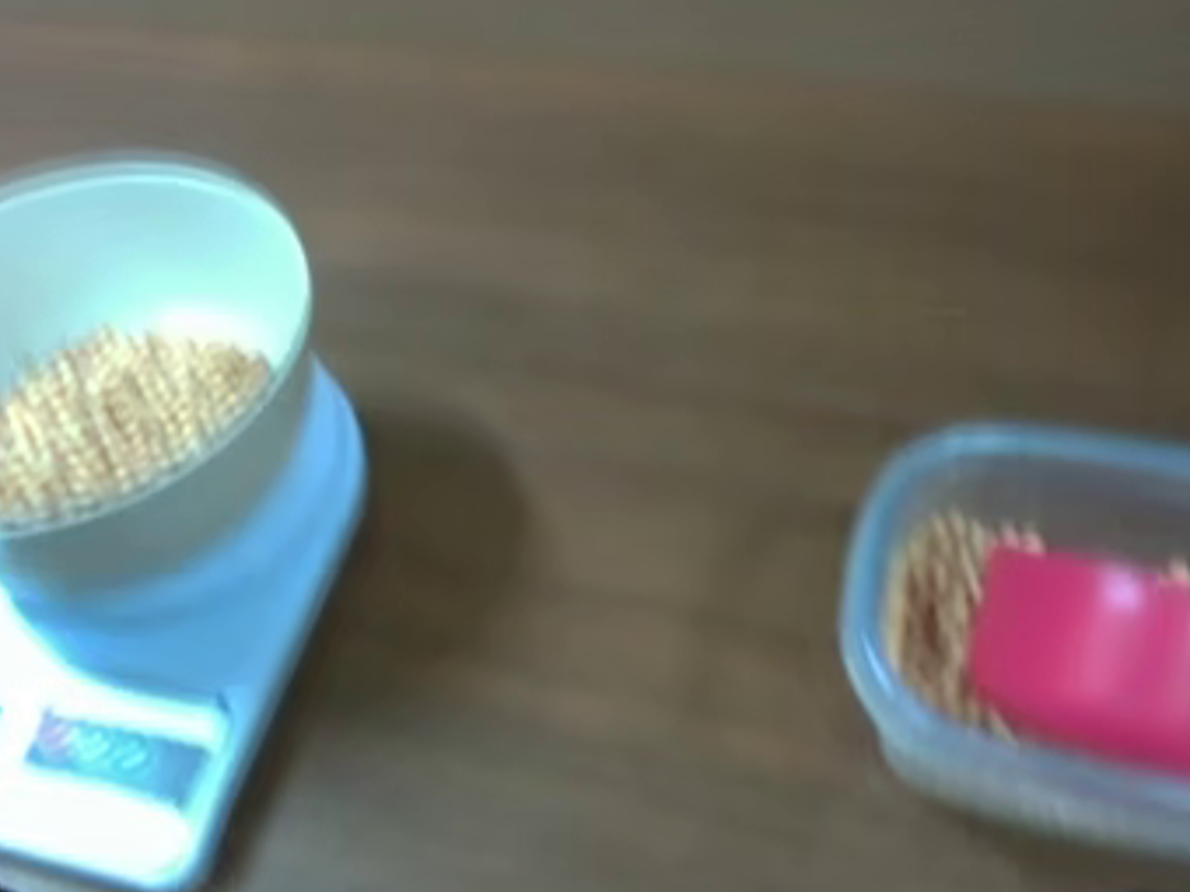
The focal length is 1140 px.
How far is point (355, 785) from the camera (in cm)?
37.9
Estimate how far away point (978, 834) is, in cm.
35.3
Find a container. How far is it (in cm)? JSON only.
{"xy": [1135, 498], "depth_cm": 35.2}
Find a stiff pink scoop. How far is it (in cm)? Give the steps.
Location: (1135, 669)
Edge pixels: (1113, 755), (1164, 573)
Span in pixels = √((1164 - 1113)² + (755 - 573)²) = 189 px
True span ≈ 4.8 cm
Depth = focal length × true span / span in pixels = 1140 × 4.8 / 189 = 29.0 cm
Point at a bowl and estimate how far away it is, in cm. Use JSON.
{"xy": [131, 239], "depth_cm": 42.9}
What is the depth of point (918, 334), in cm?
48.3
